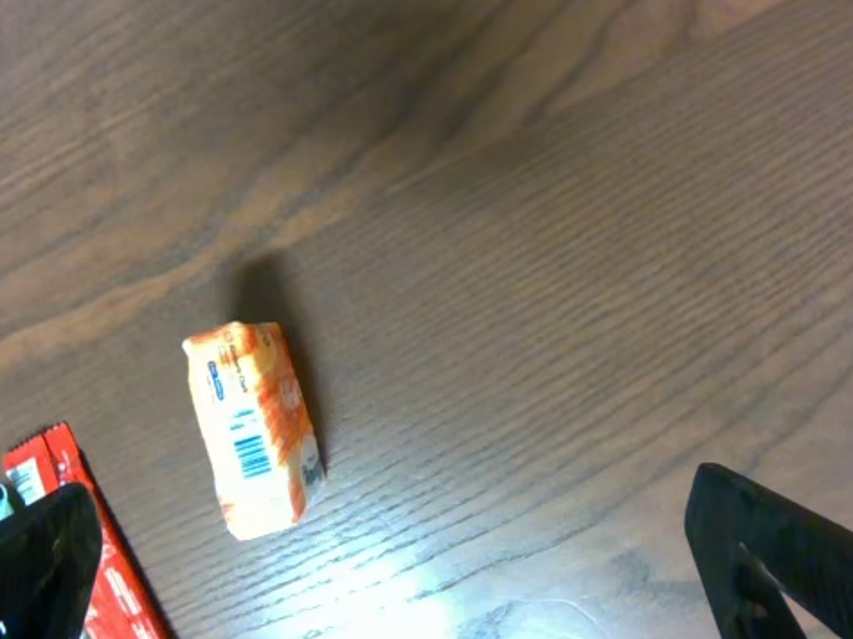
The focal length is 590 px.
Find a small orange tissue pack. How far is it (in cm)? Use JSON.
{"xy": [254, 423], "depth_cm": 20.4}
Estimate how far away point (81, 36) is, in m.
0.268
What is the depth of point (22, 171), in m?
0.269
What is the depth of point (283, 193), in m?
0.258
